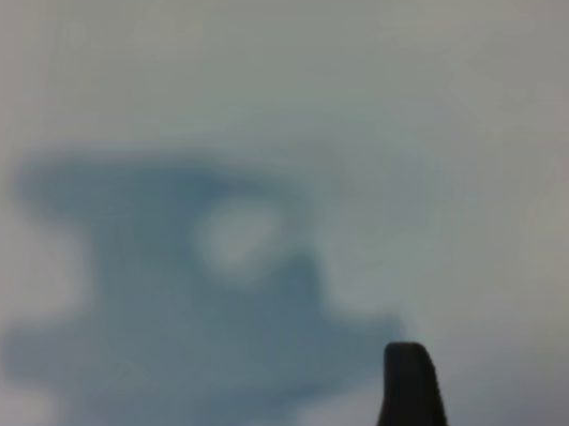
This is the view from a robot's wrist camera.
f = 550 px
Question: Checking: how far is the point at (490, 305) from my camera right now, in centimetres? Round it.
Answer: 29 centimetres

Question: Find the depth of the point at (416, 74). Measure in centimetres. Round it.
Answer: 33 centimetres

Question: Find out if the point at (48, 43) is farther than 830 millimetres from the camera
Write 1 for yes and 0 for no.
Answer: 0

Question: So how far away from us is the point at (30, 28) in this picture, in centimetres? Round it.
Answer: 34 centimetres

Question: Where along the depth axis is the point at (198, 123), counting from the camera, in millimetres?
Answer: 323 millimetres

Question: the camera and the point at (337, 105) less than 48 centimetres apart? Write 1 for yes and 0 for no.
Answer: 1

